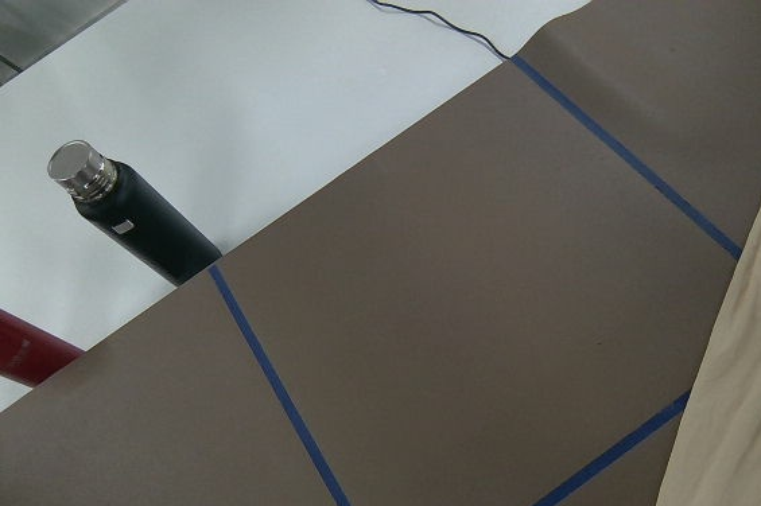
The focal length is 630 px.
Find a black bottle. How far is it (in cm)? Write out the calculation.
Position in the image: (112, 195)
Endpoints: (109, 235), (152, 189)
Apparent span = sqrt((152 - 109)**2 + (235 - 189)**2) = 63 px
Real span ~ 6.6 cm
Depth = focal length * real span / apparent span = 630 * 6.6 / 63 = 66.0 cm
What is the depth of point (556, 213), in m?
0.600
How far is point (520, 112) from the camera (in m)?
0.657
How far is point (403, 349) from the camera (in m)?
0.582
